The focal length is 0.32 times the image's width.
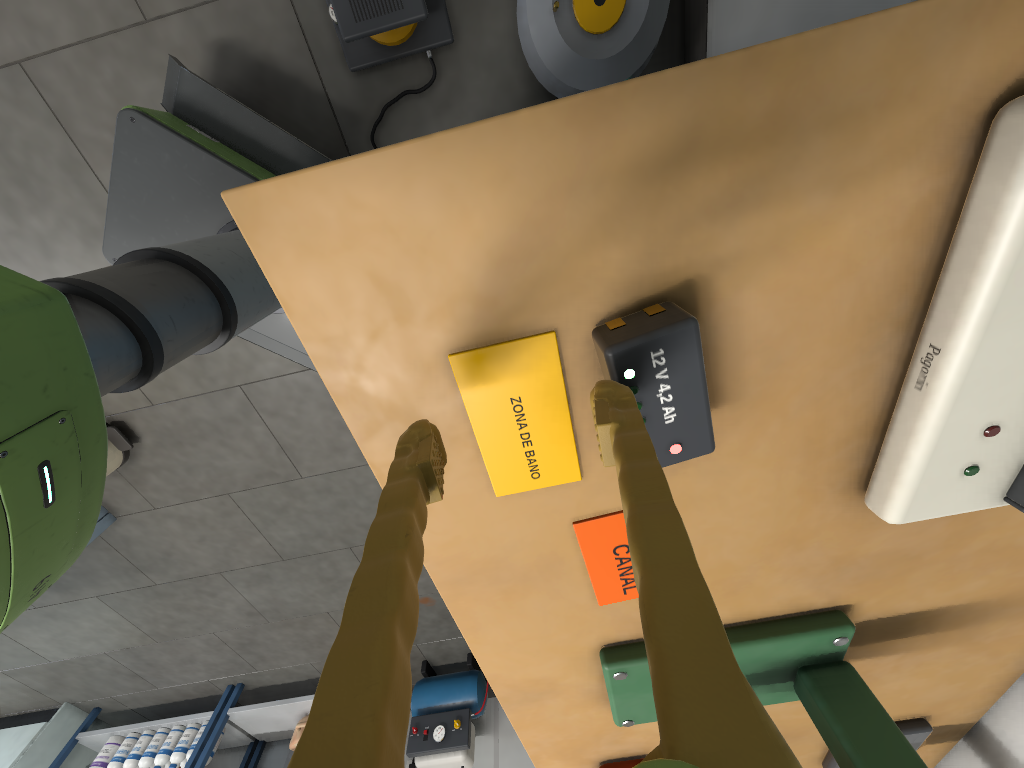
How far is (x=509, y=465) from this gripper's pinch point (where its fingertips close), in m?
0.07

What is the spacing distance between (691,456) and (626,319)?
85mm

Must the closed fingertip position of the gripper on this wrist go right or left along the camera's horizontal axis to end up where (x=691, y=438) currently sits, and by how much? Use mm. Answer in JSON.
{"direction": "right", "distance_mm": 94}

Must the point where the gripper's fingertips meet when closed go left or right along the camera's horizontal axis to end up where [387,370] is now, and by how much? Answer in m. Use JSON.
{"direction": "left", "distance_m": 0.072}

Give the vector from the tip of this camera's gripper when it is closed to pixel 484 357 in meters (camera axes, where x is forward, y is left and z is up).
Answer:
(0.029, 0.017, 0.034)

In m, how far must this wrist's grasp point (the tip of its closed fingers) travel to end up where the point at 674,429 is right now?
0.09

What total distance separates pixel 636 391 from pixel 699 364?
0.105ft

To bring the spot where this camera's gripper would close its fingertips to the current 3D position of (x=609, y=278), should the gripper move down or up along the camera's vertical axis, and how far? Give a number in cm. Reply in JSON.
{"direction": "up", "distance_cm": 7.3}

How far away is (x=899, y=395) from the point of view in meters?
0.22

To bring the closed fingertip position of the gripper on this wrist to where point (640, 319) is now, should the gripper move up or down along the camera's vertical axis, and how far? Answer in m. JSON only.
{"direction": "up", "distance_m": 0.052}

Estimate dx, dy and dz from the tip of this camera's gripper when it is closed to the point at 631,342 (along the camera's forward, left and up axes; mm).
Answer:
(-2, -53, 39)

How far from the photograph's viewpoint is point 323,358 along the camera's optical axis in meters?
0.20

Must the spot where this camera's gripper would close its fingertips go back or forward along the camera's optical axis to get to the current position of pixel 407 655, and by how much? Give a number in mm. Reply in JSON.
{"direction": "back", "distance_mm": 96}

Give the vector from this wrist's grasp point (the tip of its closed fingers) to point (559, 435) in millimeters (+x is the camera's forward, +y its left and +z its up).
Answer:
(57, -27, -12)

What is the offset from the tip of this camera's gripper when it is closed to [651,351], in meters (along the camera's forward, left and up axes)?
(-0.001, -0.063, 0.035)

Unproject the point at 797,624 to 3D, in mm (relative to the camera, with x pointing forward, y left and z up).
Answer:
(337, -262, -221)

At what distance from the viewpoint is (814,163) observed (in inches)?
6.49

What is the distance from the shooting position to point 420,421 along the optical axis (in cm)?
16.6

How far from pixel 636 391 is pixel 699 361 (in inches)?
1.27

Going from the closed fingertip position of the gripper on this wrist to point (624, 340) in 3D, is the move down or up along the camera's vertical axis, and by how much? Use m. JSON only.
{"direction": "up", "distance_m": 0.040}
